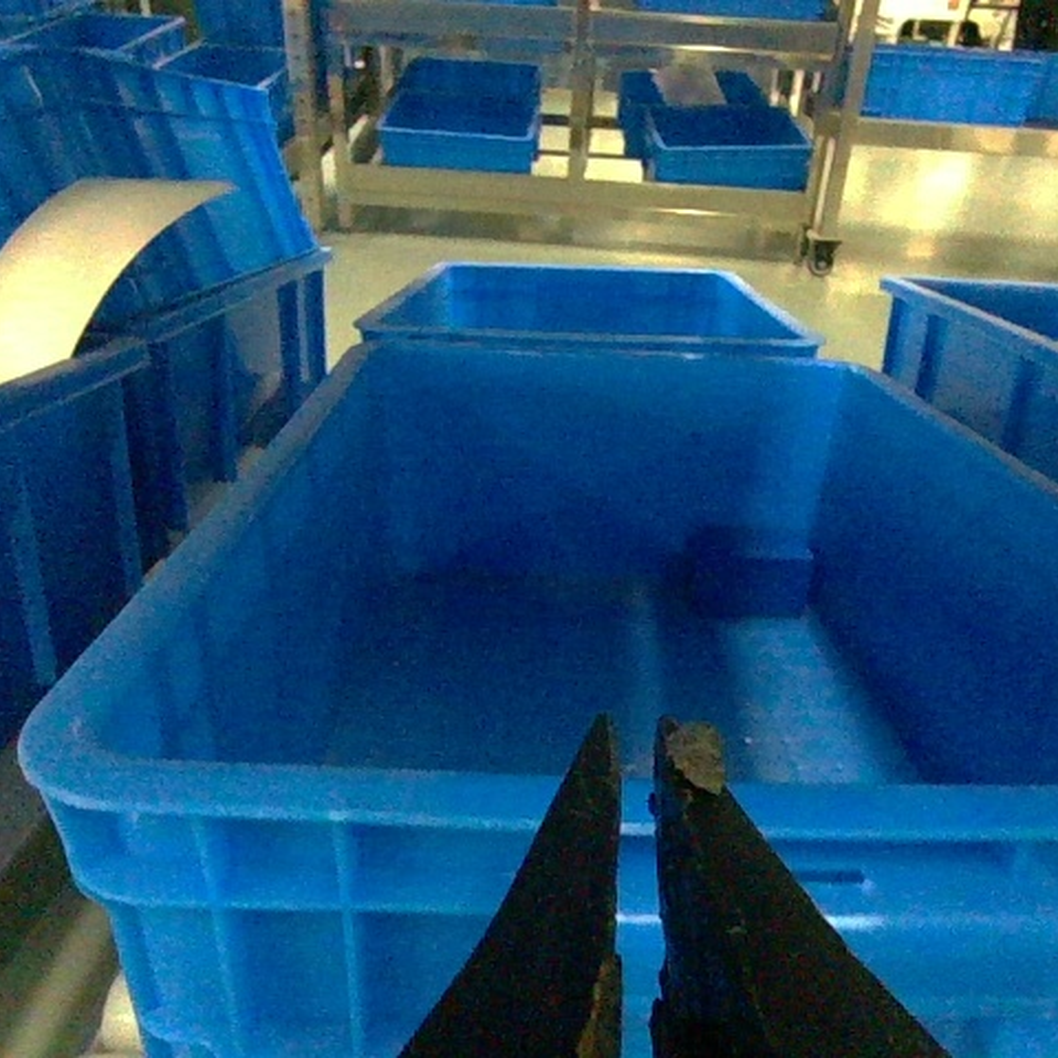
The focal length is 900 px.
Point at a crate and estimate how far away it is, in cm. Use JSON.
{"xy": [545, 307], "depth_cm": 98.3}
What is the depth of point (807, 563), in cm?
56.1
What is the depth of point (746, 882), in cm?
7.4
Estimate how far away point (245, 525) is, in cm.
28.8
